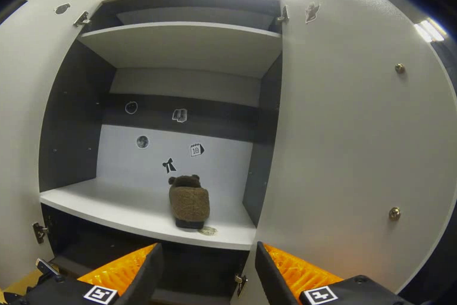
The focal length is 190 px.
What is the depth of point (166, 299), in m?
0.299
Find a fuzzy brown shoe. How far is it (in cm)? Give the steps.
Position in the image: (190, 198)
Opposite edges: (171, 204), (208, 200)
Size in the image = √((208 - 171)² + (204 - 200)²) = 37 px
Physical size ≈ 7.0 cm
Depth = focal length × physical size / size in the image = 190 × 7.0 / 37 = 35.9 cm
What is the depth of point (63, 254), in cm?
33.3
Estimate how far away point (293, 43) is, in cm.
22.0
